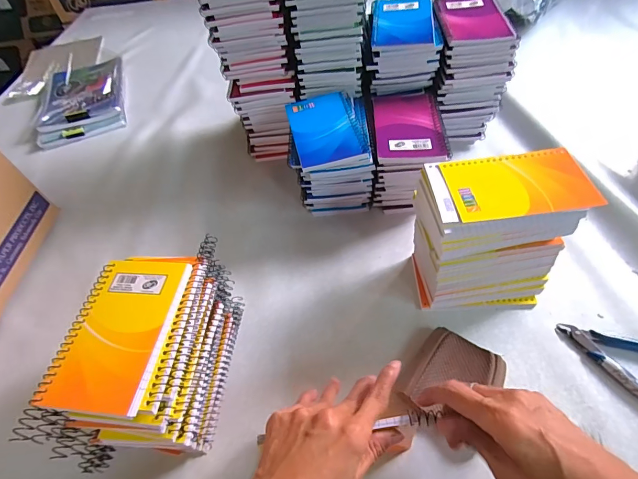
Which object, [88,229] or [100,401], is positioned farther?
[88,229]

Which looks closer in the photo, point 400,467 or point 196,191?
point 400,467

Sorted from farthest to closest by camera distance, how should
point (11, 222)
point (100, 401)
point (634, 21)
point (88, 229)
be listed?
point (634, 21)
point (88, 229)
point (11, 222)
point (100, 401)

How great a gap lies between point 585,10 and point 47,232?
1.142m

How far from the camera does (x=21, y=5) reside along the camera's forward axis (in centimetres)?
194.4

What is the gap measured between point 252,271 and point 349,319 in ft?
0.482

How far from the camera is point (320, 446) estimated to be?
10.17 inches

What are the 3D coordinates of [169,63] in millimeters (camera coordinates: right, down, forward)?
(-349, -410, 870)

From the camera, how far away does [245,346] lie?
42.9 centimetres

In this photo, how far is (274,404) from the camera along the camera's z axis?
387mm

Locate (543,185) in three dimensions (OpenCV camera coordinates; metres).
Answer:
(0.212, -0.051, 0.353)

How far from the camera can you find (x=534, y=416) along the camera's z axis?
0.248 metres

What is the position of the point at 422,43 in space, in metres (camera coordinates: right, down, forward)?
(0.135, -0.255, 0.486)

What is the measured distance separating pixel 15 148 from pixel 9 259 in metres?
0.339

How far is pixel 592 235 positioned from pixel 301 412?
0.437 meters

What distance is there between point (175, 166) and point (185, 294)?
1.231ft

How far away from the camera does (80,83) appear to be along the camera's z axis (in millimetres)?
808

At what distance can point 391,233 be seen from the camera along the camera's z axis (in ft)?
1.697

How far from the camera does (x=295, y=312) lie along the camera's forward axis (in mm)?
449

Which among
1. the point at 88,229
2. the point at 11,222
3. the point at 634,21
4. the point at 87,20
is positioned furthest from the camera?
the point at 87,20

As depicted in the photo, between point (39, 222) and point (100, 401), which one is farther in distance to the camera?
point (39, 222)

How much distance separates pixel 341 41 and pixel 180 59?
561 millimetres

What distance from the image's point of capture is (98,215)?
578mm
